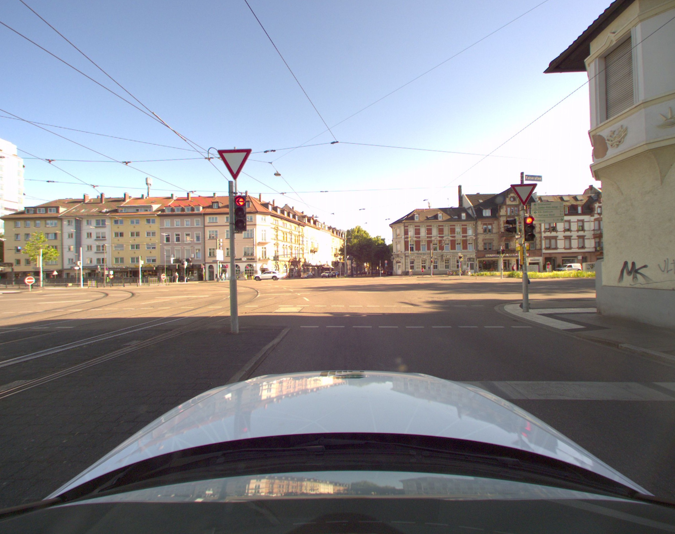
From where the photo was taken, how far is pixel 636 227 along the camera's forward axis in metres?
6.65

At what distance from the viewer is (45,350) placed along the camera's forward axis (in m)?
5.20

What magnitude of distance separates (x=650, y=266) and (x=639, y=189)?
6.06 feet

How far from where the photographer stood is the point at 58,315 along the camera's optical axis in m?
9.79

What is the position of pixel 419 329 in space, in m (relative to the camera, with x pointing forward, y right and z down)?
(6.77, 2.06, 1.53)

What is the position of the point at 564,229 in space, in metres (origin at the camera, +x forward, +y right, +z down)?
(56.64, 47.86, -7.74)

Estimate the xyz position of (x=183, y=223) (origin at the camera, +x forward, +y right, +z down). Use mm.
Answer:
(58501, -33167, -9213)

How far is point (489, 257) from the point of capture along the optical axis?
55.0 meters

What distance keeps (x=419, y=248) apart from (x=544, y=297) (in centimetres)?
4547

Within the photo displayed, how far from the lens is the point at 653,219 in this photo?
6275 millimetres

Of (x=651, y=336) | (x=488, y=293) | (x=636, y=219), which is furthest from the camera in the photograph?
(x=488, y=293)

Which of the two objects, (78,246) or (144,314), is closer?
(144,314)

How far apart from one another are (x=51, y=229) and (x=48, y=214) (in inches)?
144

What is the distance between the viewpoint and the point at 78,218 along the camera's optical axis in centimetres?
5878

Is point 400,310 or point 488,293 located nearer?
point 400,310

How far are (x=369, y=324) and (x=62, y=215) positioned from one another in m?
80.2

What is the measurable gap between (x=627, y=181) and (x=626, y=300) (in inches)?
117

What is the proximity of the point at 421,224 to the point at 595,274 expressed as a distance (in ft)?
169

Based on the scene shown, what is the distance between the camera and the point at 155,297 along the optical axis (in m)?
16.3

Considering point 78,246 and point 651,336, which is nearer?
point 651,336

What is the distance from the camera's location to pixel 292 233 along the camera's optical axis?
2750 inches

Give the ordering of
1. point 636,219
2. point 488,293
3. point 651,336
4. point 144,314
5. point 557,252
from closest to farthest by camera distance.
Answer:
point 651,336
point 636,219
point 144,314
point 488,293
point 557,252

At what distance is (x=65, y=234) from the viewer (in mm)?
58930
